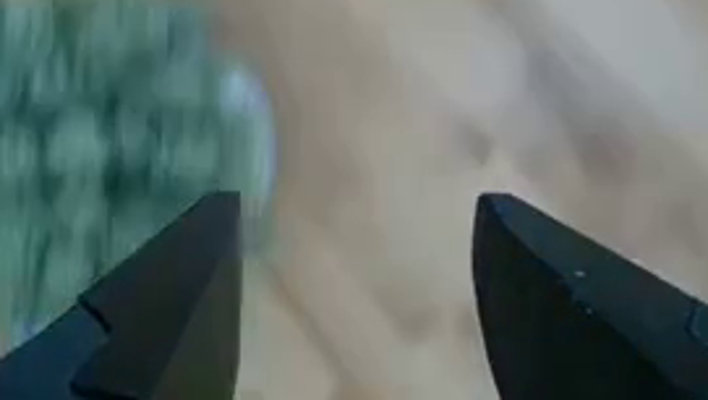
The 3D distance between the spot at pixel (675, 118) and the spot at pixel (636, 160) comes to 21 mm.
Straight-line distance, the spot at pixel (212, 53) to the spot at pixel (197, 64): 11 mm.
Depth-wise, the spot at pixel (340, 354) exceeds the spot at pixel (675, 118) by 87 mm.
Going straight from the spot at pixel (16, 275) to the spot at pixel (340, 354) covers 170 mm.
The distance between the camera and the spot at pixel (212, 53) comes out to 310 mm.
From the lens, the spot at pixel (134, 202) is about 292 mm away.
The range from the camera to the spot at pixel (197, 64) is 301 mm.
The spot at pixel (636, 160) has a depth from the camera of 331 mm.
